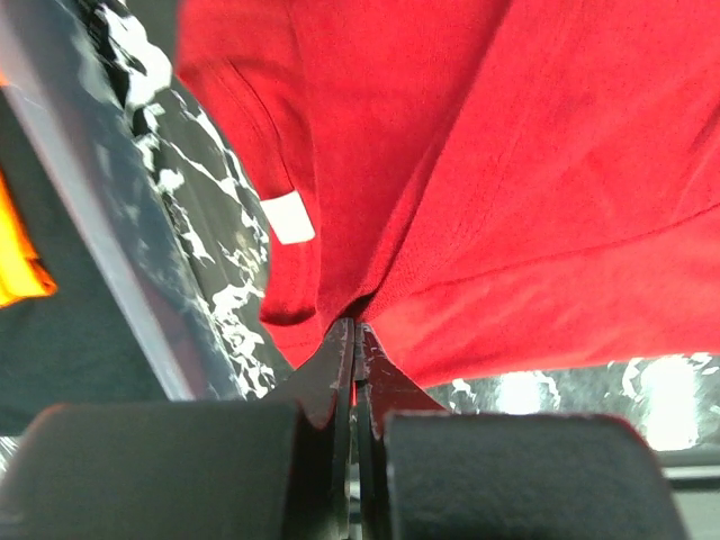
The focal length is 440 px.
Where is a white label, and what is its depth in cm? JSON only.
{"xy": [290, 216], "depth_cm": 23.3}
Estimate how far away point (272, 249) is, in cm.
25.2
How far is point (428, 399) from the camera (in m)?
0.083
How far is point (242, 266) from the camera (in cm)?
26.3
